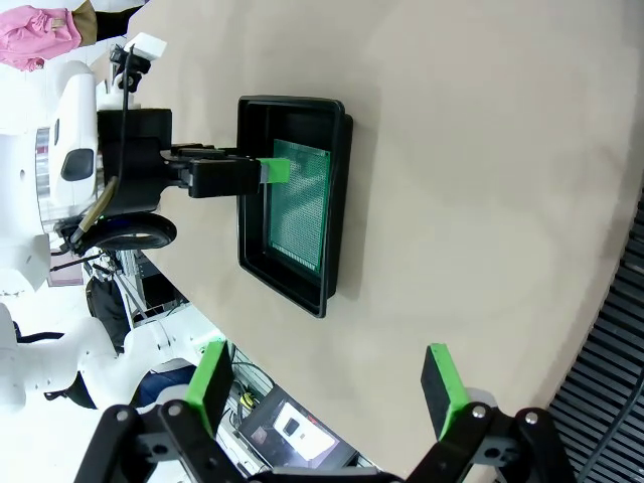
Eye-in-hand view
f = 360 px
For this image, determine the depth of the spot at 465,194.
~22.6 centimeters
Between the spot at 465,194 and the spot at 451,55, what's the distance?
~9.4 centimeters
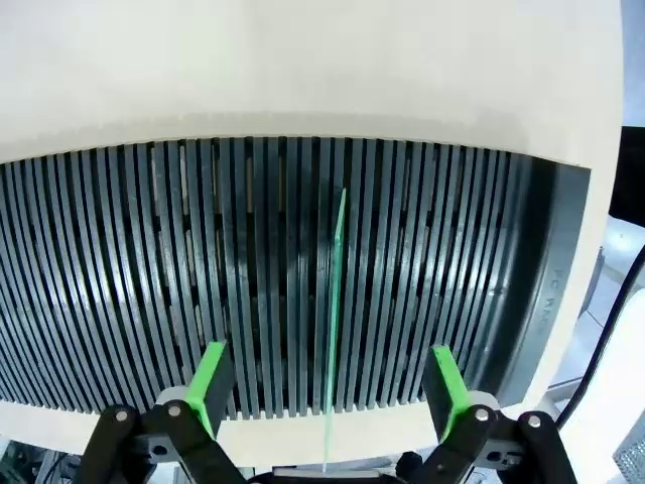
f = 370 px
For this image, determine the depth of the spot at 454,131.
~19.5 centimeters
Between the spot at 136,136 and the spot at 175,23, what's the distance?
~6.4 centimeters
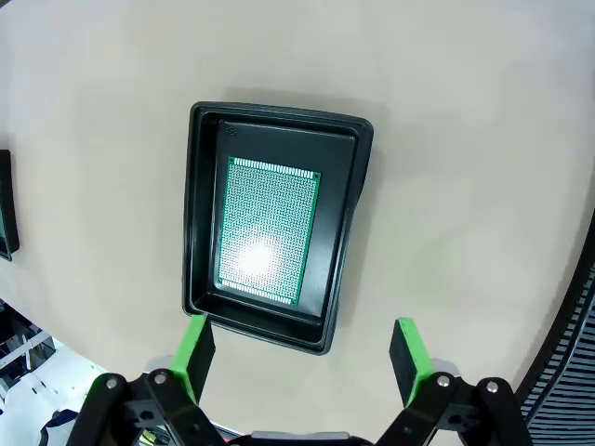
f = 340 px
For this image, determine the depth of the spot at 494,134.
~21.1 centimeters
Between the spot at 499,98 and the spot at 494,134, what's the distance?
~2.8 centimeters
